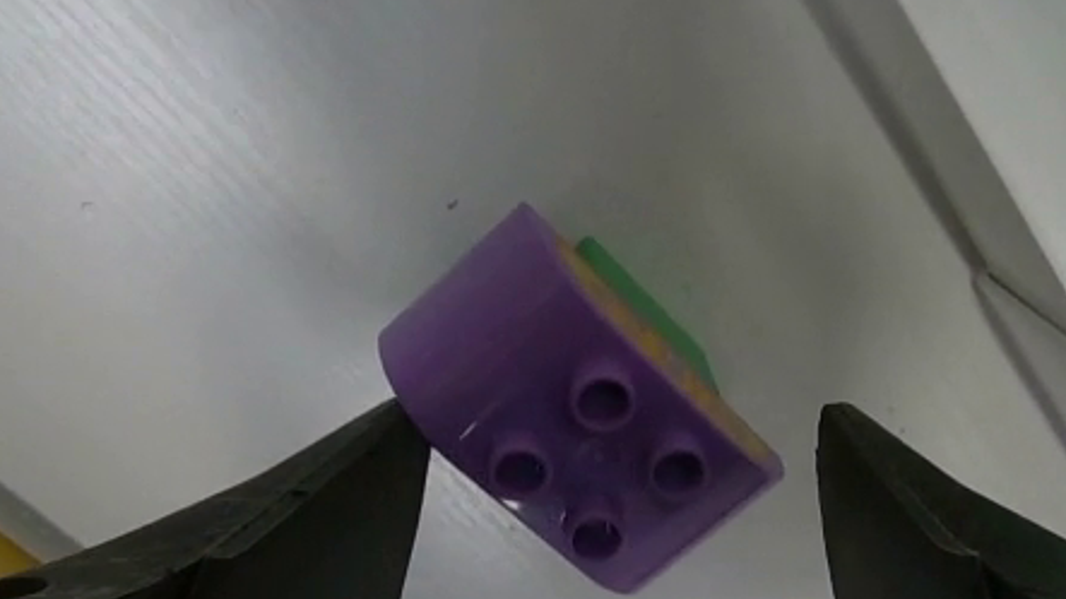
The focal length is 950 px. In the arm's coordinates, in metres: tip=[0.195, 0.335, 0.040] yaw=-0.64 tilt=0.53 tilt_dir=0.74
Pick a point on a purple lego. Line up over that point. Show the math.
Purple lego: at (523, 366)
Going straight down, the gripper lands at: (617, 422)
Error right in the picture ≈ -0.013 m
Error up in the picture ≈ 0.015 m
Picture right, in the arm's axes = (cos(yaw), sin(yaw)) = (cos(-0.64), sin(-0.64)) = (0.802, -0.597)
Picture up, in the arm's axes = (-sin(yaw), cos(yaw)) = (0.597, 0.802)
Move = error right × picture right + error up × picture up = -0.013 × (0.802, -0.597) + 0.015 × (0.597, 0.802) = (-0.001, 0.020) m
New position = tip + move = (0.195, 0.335) + (-0.001, 0.020) = (0.194, 0.355) m
Length of the move = √((-0.001)² + 0.020²) = 0.02002 m
Lined up before the move (within 0.02 m)? 0.02002 ≥ 0.02, so no
